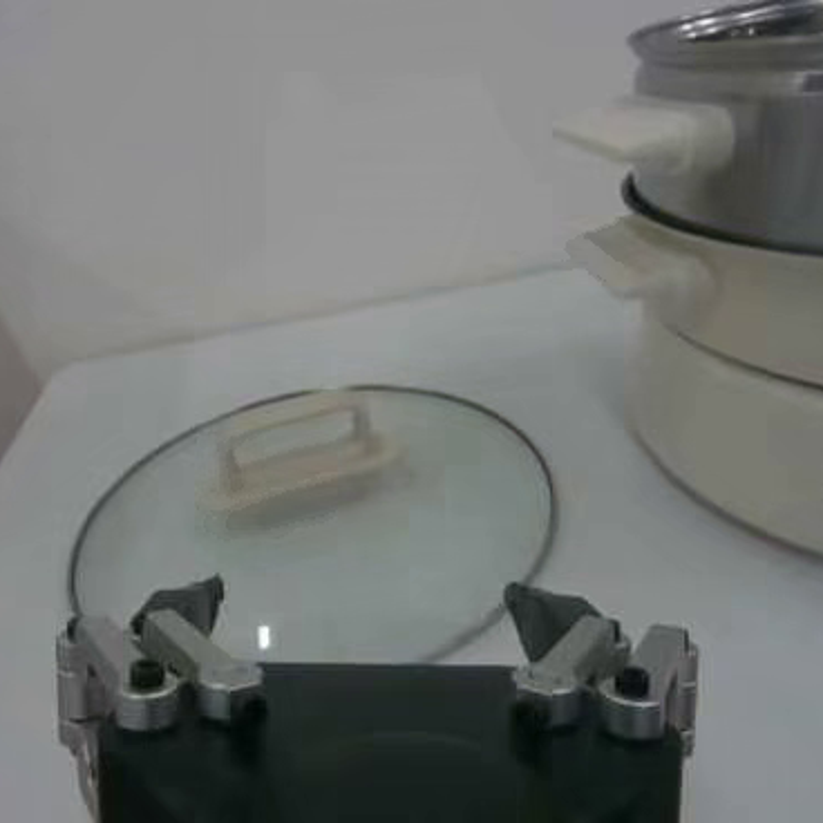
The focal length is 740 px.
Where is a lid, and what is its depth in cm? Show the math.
Position in the image: (361, 502)
Edges: (86, 524), (553, 524)
Size in pixels = 553 − 86 = 467 px
Physical size ≈ 28.0 cm
Distance from the camera = focal length × physical size / size in pixels = 740 × 28.0 / 467 = 44.4 cm
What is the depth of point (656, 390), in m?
0.394
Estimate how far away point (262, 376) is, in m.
0.599
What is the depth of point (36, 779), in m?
0.312
